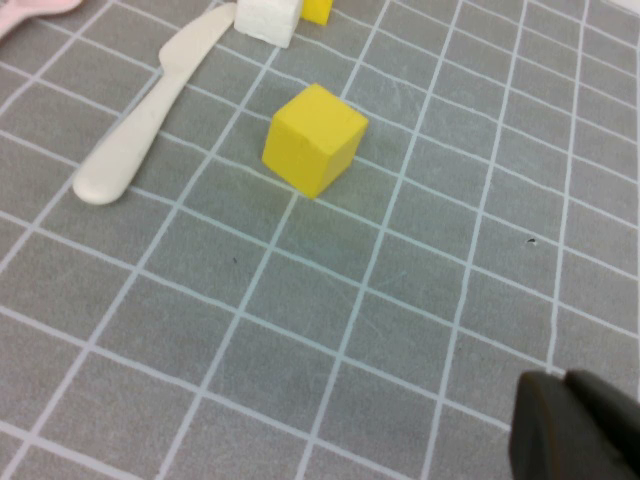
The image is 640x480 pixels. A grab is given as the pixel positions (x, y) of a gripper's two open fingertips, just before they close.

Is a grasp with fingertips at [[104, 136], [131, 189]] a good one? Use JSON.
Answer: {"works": false, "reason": "finger_hits_object"}

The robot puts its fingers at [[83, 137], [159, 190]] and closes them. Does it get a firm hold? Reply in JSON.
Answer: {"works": true}

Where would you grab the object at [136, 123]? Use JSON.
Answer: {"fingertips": [[91, 126], [173, 156]]}

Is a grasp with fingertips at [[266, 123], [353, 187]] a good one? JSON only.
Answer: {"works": true}

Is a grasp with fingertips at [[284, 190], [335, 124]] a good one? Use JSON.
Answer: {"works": true}

